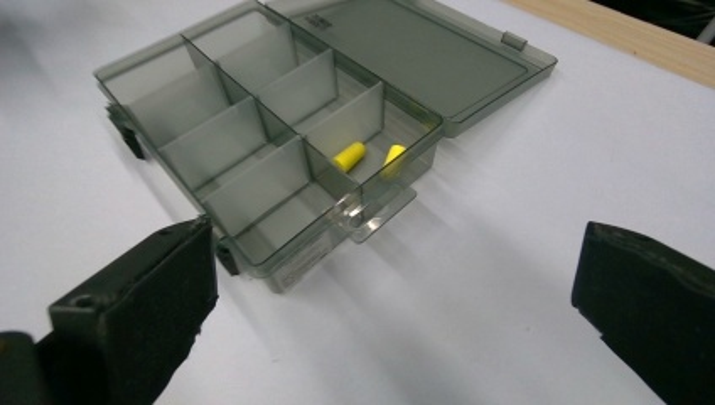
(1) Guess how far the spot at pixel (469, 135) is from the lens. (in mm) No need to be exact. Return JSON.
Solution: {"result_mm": 252}
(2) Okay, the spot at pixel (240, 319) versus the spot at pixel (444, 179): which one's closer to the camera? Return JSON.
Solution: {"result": "spot at pixel (240, 319)"}
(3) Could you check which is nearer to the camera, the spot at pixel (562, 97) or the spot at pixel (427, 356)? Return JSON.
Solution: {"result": "spot at pixel (427, 356)"}
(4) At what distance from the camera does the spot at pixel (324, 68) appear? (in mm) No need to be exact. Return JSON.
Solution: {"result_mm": 249}
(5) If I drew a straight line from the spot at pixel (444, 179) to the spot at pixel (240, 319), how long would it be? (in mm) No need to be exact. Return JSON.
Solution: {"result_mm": 145}
